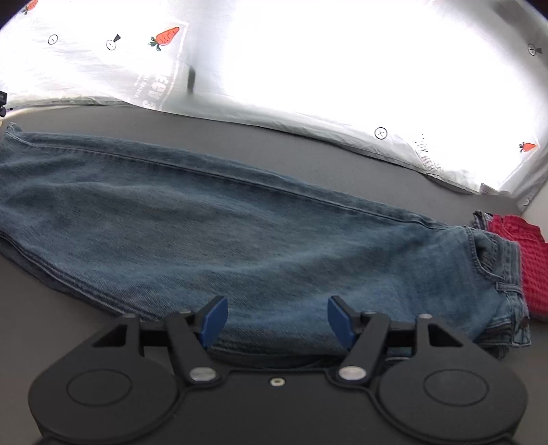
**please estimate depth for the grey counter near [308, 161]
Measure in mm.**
414

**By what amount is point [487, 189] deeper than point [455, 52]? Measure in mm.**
224

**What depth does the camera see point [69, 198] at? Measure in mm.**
231

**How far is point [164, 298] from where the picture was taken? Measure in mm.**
187

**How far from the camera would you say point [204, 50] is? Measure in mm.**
352

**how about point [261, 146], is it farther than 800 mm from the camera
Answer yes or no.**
no

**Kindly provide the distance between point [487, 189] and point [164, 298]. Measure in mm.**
758

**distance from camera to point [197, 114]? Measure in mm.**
434

